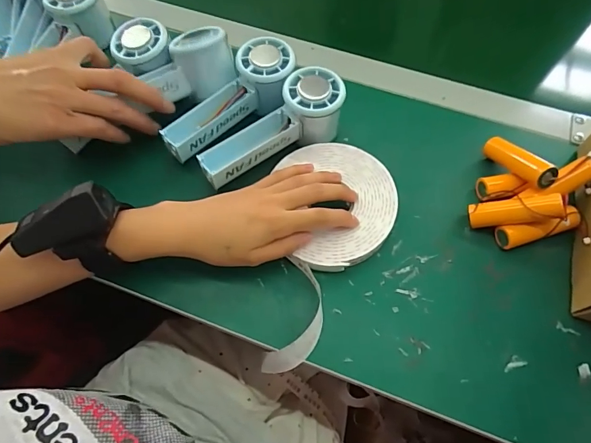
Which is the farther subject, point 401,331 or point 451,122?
point 451,122

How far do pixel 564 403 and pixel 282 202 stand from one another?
270mm

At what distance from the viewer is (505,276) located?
354 mm

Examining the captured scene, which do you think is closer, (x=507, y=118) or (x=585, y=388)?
(x=585, y=388)

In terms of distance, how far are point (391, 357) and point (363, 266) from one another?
80 mm

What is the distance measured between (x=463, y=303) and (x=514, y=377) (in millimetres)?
67

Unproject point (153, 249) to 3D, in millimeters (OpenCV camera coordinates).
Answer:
(-114, 23, 318)

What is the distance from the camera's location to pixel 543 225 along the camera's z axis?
349 millimetres

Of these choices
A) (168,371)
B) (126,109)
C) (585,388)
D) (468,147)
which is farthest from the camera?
(168,371)

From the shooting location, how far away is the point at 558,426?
30.0cm

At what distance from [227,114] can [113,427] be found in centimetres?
27.5

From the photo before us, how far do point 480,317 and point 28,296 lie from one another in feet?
1.25

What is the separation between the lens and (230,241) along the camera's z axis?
31.3 cm

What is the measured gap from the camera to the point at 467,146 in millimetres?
412

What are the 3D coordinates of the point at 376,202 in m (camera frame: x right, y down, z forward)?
(0.073, -0.017, 0.361)

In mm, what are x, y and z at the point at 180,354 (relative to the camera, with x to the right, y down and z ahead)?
(-135, 155, 465)

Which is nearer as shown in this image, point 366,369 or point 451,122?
point 366,369

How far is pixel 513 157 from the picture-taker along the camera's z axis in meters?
0.38

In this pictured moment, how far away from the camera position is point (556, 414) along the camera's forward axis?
0.30 m

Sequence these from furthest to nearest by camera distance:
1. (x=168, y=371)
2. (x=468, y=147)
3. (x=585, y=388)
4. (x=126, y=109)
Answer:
(x=168, y=371) > (x=468, y=147) > (x=126, y=109) > (x=585, y=388)

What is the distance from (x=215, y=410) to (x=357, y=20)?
926mm

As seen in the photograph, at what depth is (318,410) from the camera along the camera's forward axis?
1.667 ft

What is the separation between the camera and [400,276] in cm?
35.4
